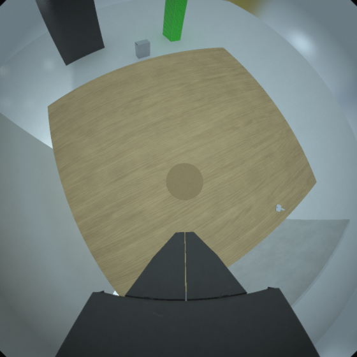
- tool tip to the coaster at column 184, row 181, distance please
(in cm) Reply in plain English.
- Approximately 29.0 centimetres.
